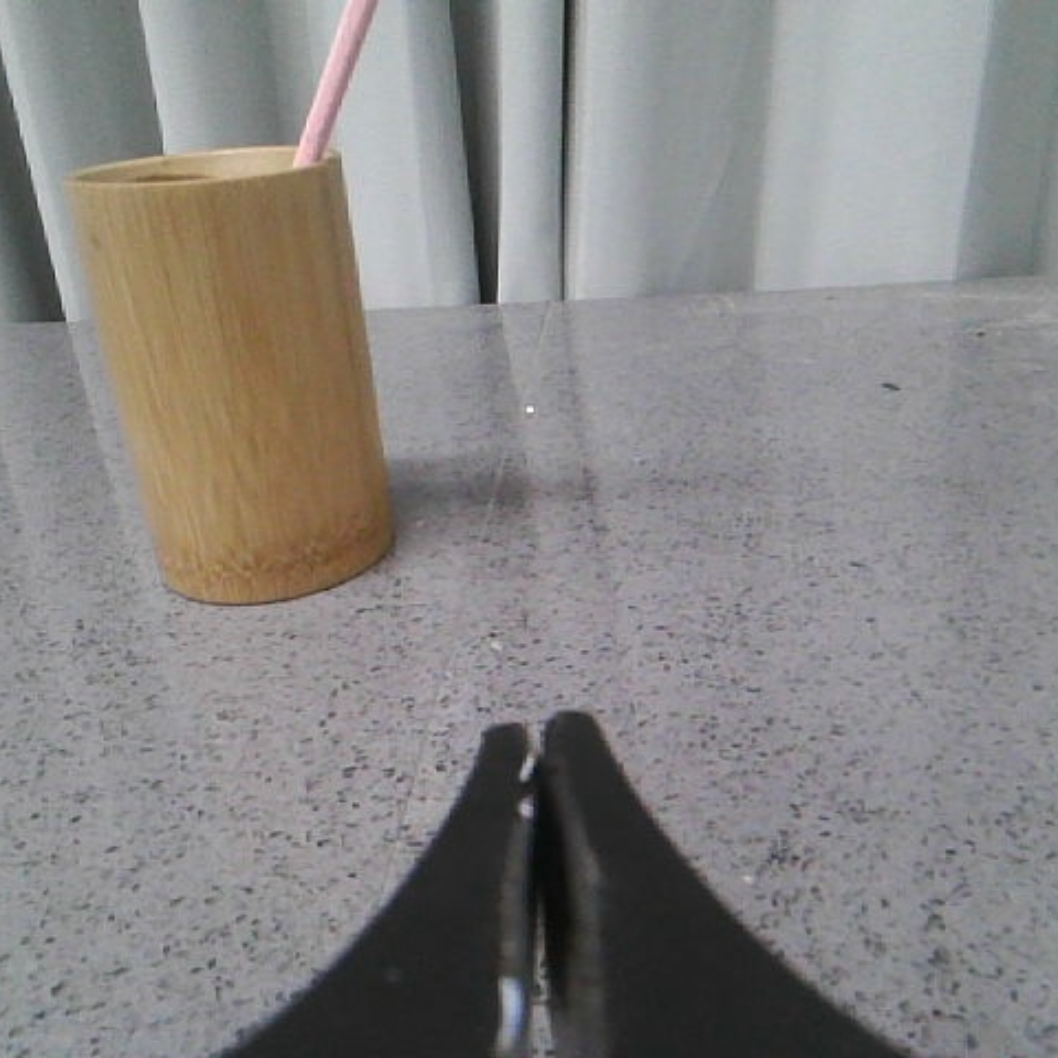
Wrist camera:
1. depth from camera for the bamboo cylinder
Around 30.5 centimetres
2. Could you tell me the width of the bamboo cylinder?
Around 7.3 centimetres
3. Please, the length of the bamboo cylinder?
Around 15.1 centimetres
